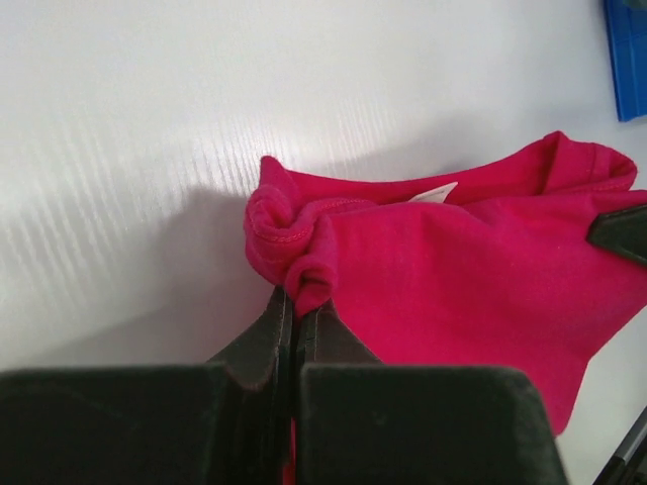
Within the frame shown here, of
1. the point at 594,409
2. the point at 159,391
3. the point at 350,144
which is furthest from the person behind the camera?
the point at 594,409

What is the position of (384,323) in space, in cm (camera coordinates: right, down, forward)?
(2.5, 3.2, 16.7)

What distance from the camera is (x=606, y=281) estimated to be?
20.1cm

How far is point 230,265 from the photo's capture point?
179mm

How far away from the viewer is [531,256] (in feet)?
0.60

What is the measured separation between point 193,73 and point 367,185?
0.09 meters

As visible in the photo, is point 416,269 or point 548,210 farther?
point 548,210

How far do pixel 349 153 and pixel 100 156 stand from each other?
0.12 meters

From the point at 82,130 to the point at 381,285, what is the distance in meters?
0.13

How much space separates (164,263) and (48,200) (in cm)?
4.6

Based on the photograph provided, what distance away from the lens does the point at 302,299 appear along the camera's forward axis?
11.3 cm

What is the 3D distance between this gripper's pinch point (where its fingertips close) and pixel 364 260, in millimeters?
25

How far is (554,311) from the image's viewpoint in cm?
19.7

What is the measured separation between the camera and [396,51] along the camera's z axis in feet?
0.79

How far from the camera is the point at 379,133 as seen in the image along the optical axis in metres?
0.23

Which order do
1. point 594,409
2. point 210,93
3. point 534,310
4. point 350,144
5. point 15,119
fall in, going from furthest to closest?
point 594,409
point 350,144
point 534,310
point 210,93
point 15,119

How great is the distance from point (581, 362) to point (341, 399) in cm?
24.9

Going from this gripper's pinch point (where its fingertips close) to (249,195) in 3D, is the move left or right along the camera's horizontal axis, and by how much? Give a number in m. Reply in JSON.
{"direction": "left", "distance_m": 0.029}

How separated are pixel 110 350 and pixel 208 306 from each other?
4.1 centimetres

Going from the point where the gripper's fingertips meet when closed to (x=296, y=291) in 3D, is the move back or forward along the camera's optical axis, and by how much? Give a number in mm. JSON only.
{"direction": "back", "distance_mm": 34}

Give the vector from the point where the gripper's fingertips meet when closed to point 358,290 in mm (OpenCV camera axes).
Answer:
(19, -2, 7)

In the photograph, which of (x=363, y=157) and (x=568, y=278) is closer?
(x=568, y=278)

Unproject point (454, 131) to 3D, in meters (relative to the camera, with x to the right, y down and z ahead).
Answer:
(0.088, -0.079, 0.271)

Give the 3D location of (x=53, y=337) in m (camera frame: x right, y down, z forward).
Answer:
(-0.098, 0.033, 0.141)

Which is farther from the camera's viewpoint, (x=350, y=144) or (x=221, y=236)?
(x=350, y=144)

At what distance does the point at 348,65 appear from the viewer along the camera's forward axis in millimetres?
217

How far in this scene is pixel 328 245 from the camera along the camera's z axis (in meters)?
0.13
